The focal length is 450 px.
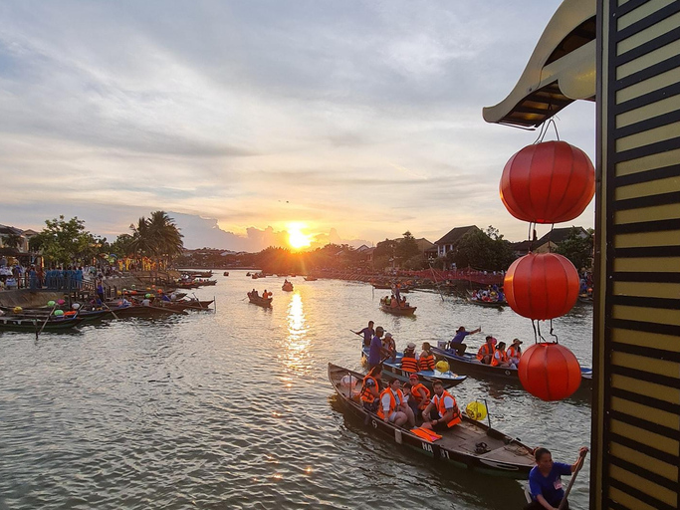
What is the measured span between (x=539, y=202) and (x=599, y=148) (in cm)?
107

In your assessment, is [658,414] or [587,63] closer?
[658,414]

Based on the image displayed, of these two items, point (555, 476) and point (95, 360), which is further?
point (95, 360)

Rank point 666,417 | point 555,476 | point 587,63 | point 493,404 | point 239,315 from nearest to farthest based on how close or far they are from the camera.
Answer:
1. point 666,417
2. point 587,63
3. point 555,476
4. point 493,404
5. point 239,315

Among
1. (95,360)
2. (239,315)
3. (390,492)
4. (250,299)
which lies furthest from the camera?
(250,299)

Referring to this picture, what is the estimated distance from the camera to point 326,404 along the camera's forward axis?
16.8m

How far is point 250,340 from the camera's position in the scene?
30206 mm

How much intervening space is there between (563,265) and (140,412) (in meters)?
15.8

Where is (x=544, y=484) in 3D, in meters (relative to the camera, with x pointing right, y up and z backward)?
(3.29, -3.70, -7.18)

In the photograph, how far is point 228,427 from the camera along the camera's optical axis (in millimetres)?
14845

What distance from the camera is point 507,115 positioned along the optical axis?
5.48m

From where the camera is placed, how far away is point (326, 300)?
5904 cm

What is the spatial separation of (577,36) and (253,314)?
41.6 metres

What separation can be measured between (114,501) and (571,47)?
497 inches

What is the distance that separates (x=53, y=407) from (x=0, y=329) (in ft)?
66.9

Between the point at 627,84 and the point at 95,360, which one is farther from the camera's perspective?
the point at 95,360

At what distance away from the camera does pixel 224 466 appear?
12.3 metres

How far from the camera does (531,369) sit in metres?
4.98

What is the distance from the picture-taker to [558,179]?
4.70m

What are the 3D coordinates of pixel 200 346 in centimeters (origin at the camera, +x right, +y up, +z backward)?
(-849, -558, -2799)

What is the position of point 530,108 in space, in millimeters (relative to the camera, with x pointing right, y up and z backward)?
(2289, 1764, -5361)

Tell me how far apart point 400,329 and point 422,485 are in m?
24.5

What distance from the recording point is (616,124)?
3766 millimetres
